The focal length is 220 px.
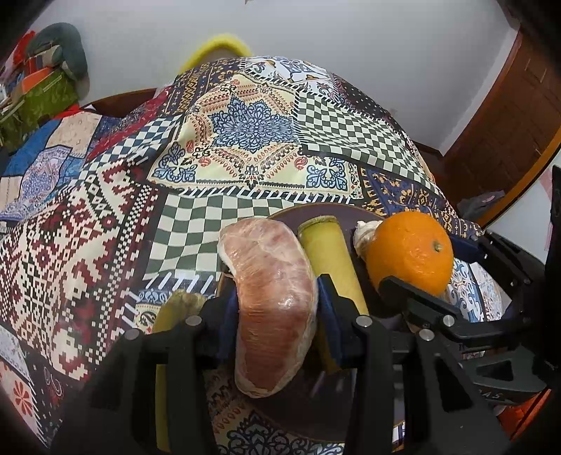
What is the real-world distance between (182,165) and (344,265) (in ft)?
0.638

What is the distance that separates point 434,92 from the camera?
3.709 feet

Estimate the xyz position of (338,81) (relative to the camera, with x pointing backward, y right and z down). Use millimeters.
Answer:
(-396, 130, -326)

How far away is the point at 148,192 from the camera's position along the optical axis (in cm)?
17.6

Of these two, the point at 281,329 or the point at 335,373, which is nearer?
the point at 281,329

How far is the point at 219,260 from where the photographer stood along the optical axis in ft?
0.487

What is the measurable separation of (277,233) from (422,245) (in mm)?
88

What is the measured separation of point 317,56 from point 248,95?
105.9 centimetres

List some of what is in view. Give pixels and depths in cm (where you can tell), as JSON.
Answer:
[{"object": "pale yellow banana-like fruit", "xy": [331, 259], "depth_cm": 13.7}, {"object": "orange", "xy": [409, 252], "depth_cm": 11.1}, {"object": "pink pomelo wedge", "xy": [277, 298], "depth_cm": 9.7}, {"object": "patchwork tablecloth", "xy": [245, 133], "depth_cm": 26.2}, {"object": "dark plate", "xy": [316, 209], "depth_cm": 18.5}, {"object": "wooden door", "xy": [508, 116]}]

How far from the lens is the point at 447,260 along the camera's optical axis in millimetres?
104

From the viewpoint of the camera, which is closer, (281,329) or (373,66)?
(281,329)

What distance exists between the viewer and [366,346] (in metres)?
0.063

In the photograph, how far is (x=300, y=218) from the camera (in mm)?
174

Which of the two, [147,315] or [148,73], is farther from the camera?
[148,73]

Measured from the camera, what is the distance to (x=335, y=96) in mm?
363

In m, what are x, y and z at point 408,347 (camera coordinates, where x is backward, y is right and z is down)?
(-0.061, 0.047, 0.046)

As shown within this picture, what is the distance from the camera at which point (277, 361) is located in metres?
0.087

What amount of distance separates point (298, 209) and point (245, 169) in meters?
0.082
